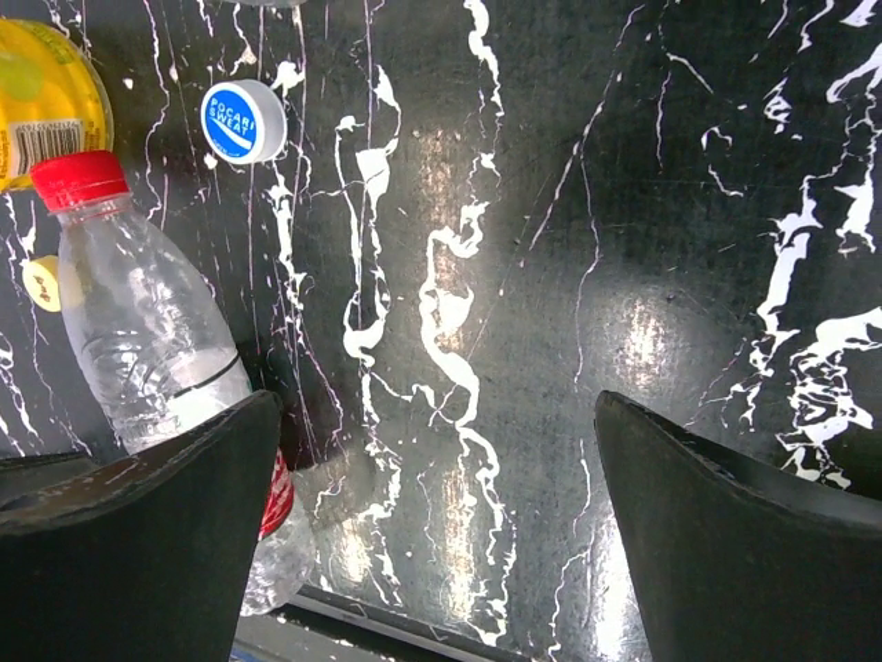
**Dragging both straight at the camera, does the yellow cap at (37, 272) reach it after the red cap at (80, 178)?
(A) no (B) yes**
B

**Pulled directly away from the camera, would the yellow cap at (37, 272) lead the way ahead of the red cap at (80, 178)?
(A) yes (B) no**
A

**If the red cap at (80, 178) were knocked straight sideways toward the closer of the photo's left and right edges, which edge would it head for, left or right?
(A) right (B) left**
B

